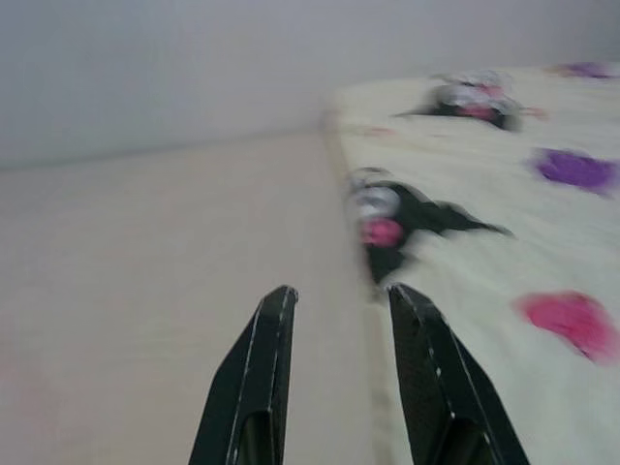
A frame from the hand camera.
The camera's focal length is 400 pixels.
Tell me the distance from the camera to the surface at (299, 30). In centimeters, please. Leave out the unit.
85.7
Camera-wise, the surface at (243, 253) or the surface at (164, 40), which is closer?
surface at (243, 253)
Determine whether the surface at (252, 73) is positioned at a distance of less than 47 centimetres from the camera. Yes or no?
No.
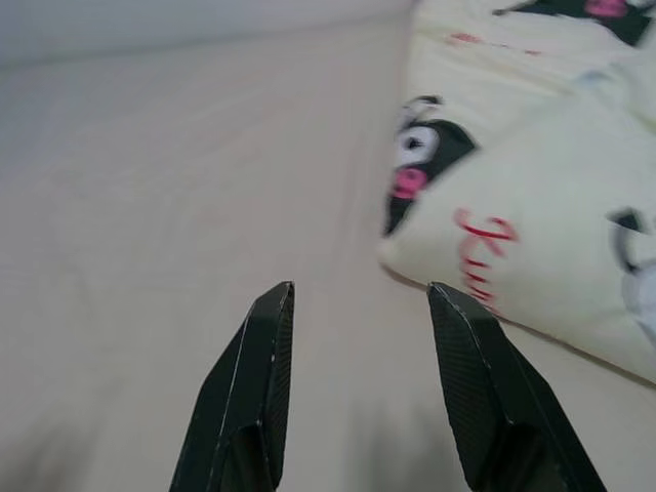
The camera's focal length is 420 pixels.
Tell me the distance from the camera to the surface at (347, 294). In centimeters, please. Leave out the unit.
43.3
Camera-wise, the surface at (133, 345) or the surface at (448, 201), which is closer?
surface at (448, 201)
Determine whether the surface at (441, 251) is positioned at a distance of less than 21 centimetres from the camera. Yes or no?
No.
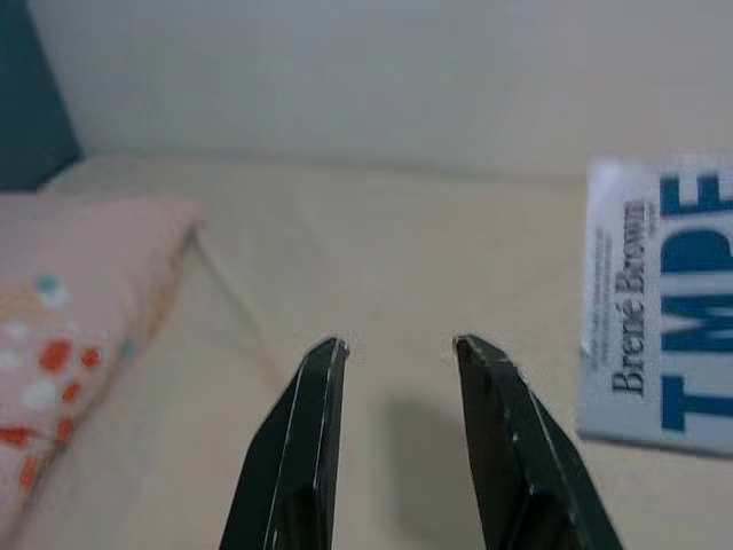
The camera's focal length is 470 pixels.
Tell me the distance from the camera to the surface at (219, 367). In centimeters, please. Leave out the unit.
58.0
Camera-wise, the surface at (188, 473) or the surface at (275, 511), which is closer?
surface at (275, 511)
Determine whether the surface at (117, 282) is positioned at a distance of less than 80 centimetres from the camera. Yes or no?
Yes.
